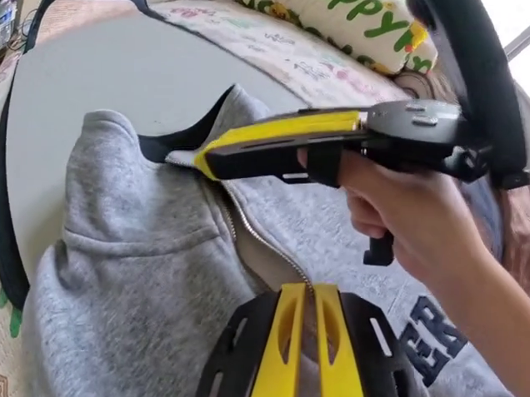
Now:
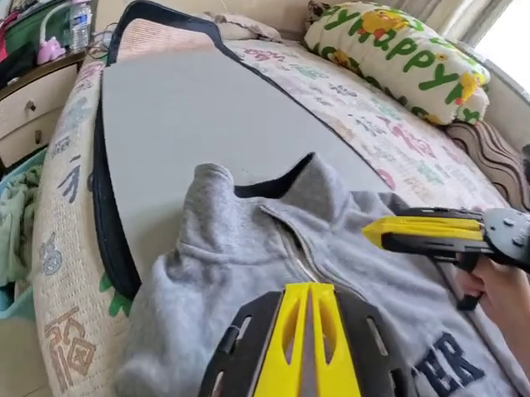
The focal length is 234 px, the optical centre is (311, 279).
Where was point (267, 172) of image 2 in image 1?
[186, 122]
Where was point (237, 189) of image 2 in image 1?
[144, 145]
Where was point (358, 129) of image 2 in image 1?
[297, 73]
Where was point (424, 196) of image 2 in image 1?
hidden
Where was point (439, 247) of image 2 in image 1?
moved
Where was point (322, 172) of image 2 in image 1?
[247, 107]
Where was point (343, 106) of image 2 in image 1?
[280, 53]
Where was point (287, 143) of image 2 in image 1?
[209, 88]
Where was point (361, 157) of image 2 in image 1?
[300, 99]
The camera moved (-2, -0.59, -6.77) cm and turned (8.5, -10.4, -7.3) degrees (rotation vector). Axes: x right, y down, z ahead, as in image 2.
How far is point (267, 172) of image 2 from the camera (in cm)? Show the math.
In image 1: (186, 122)
Lens distortion: too large to triangulate
Depth ≈ 33.8 cm
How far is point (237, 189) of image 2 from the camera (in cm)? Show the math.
In image 1: (144, 145)
Lens distortion: too large to triangulate
Depth ≈ 29.6 cm
